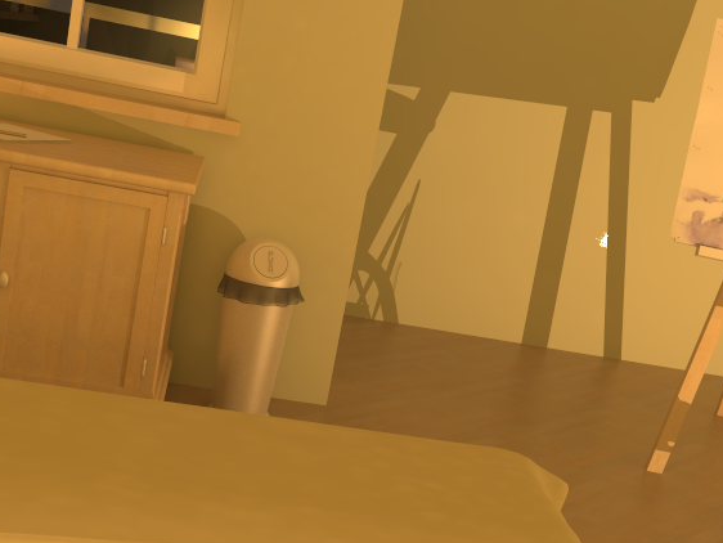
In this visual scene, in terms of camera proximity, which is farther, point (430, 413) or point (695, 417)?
point (695, 417)

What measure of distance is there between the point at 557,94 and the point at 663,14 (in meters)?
0.57

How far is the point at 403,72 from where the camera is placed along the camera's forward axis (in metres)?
4.89

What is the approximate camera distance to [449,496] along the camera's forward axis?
185cm

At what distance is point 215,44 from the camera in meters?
3.55

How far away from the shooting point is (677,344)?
5.25 m

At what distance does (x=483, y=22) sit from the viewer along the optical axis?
4877 mm

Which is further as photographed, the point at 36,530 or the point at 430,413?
the point at 430,413

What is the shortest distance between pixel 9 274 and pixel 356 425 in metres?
1.20

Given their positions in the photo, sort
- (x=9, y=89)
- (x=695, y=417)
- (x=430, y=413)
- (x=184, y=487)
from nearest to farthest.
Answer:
(x=184, y=487) < (x=9, y=89) < (x=430, y=413) < (x=695, y=417)

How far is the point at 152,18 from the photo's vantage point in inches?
140

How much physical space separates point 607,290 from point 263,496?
369 cm

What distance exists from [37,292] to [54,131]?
2.19ft

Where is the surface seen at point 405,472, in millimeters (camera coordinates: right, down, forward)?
(76, 343, 1925)

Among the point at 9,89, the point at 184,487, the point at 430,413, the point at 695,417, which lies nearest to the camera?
the point at 184,487

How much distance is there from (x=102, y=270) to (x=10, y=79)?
2.71ft

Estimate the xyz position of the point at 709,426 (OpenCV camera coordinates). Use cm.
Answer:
(135, 60, 433)

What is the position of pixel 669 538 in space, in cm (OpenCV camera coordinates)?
(84, 73, 305)

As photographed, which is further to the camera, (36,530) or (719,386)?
(719,386)

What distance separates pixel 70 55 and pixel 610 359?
283cm

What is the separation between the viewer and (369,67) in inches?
137

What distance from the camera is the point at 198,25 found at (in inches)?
140

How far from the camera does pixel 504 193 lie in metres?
5.03
